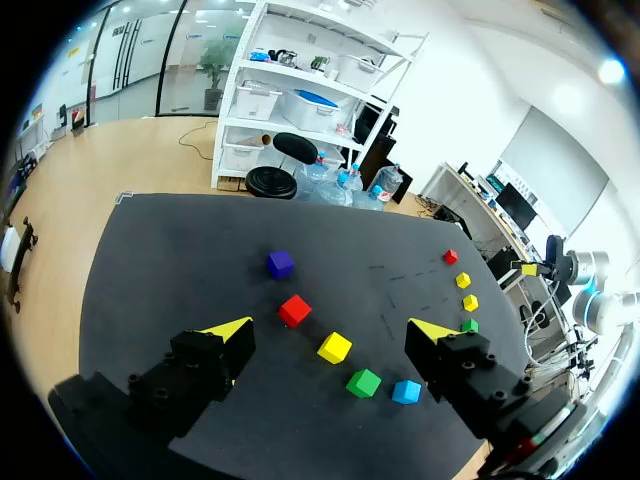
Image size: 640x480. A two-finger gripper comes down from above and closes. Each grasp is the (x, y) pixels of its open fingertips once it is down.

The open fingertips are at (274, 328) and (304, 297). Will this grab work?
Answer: Yes

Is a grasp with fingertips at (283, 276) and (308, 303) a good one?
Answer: No

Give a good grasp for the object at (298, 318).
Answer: [[279, 301], [306, 327]]

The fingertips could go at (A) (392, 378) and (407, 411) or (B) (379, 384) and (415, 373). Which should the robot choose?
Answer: A

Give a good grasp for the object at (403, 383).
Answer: [[382, 392], [419, 398]]

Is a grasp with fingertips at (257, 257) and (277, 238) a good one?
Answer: No

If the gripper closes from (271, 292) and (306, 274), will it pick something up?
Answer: No

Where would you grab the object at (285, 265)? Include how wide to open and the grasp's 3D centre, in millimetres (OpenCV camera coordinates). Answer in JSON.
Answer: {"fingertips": [[255, 273], [297, 259]], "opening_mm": 78, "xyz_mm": [-82, 35, 322]}

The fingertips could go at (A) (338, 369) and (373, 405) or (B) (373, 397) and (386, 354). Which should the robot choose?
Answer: A

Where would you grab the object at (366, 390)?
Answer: [[336, 394], [380, 375]]

